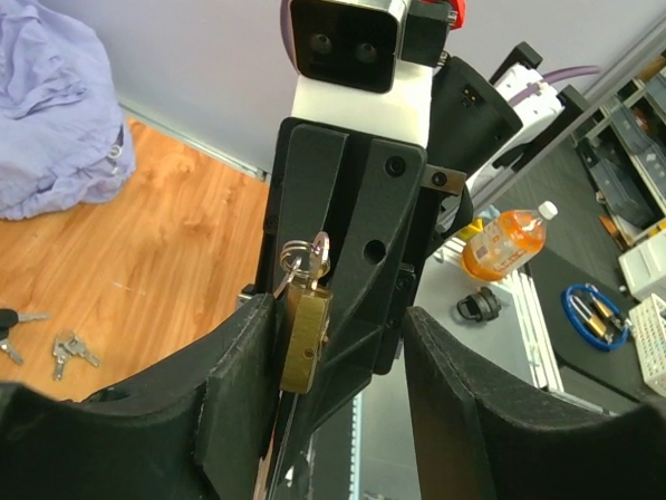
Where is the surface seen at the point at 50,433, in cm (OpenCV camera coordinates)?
(-2.4, 1.6, 4.1)

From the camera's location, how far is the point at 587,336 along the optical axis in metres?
1.111

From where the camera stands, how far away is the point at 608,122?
487.7 centimetres

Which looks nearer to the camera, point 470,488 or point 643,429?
point 643,429

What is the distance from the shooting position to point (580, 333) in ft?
3.641

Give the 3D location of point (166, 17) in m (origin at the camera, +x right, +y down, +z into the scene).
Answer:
(-0.248, -0.347, 0.717)

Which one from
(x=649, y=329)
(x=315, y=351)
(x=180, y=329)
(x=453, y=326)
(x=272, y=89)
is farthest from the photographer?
(x=649, y=329)

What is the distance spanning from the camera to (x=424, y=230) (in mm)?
209

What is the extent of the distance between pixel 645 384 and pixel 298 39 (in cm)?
128.0

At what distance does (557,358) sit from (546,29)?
0.655m

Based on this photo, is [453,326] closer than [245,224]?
No

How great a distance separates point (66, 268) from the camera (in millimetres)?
550

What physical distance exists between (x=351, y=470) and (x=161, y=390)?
1.861ft

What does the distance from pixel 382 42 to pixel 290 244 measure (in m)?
0.082

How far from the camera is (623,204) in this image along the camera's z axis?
4.306 metres

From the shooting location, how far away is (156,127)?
782 mm

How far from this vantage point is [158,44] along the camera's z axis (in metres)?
0.745

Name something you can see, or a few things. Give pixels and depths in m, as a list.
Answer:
- padlock [306,338]: 0.130 m
